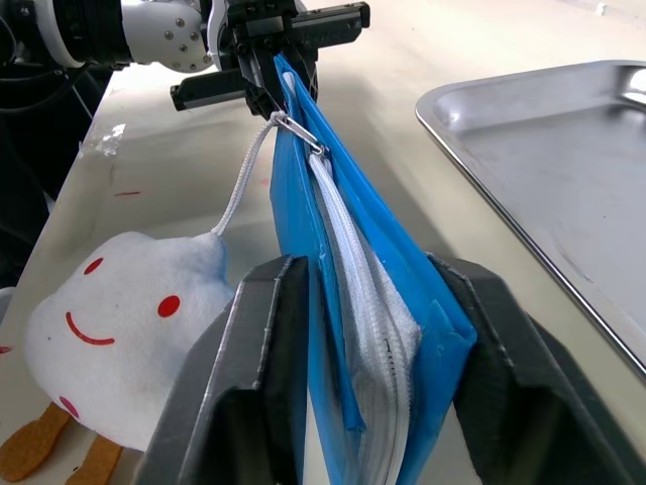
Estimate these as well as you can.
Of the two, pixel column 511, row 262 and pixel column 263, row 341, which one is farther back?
pixel column 511, row 262

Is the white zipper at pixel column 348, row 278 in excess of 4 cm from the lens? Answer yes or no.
yes

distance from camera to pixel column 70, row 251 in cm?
21.7 cm

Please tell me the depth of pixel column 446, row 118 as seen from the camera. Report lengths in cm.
28.6 cm

